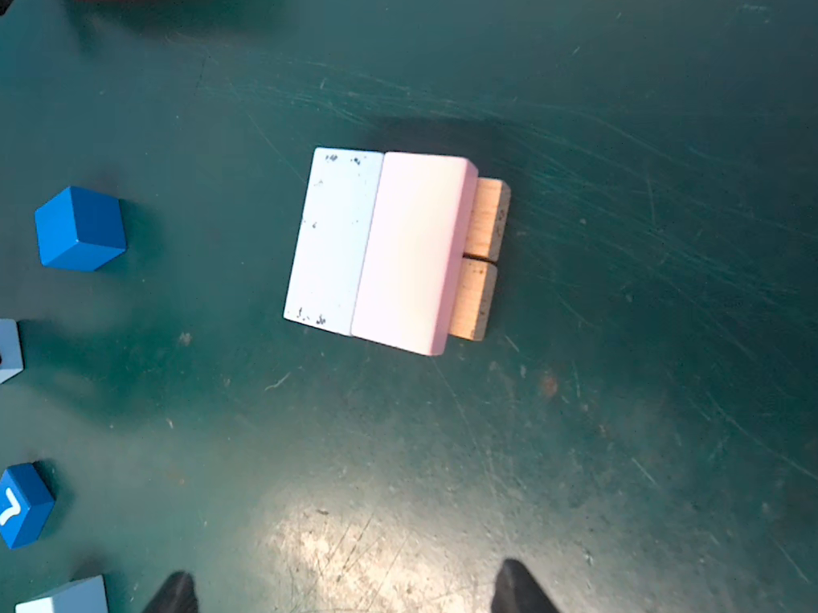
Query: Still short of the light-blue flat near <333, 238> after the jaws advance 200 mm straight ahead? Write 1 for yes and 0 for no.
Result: 0
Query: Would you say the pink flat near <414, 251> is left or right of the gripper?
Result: right
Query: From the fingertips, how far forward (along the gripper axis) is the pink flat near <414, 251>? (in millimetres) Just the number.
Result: 102
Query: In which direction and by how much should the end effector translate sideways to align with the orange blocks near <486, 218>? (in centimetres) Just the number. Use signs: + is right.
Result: 5.5
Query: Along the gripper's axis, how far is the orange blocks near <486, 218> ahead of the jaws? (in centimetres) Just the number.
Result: 10.9
